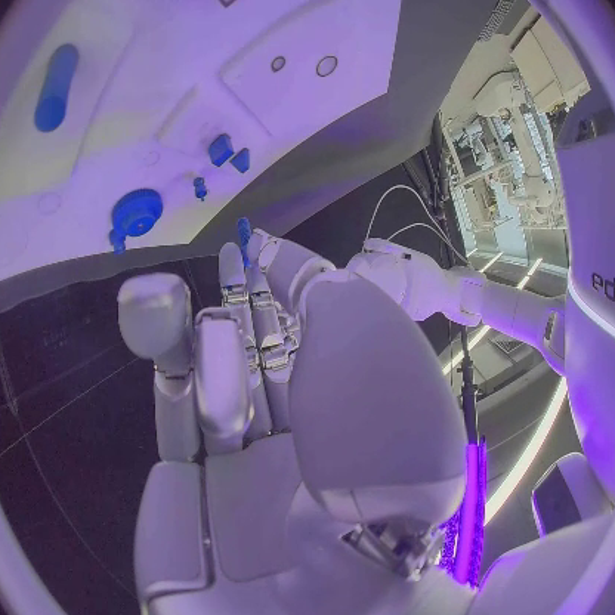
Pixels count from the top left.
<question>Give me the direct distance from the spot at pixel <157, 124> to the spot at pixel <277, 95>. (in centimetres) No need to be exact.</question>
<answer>Approximately 11 centimetres.</answer>
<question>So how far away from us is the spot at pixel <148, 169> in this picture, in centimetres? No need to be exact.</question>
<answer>Approximately 14 centimetres.</answer>
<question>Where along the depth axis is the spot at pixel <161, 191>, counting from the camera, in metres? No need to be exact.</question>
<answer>Approximately 0.18 metres.</answer>
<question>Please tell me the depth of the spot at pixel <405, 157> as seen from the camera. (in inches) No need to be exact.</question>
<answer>Approximately 21 inches.</answer>
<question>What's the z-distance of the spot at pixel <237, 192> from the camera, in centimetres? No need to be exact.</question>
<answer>Approximately 30 centimetres.</answer>
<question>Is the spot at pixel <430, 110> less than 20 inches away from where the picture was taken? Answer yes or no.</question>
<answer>Yes.</answer>
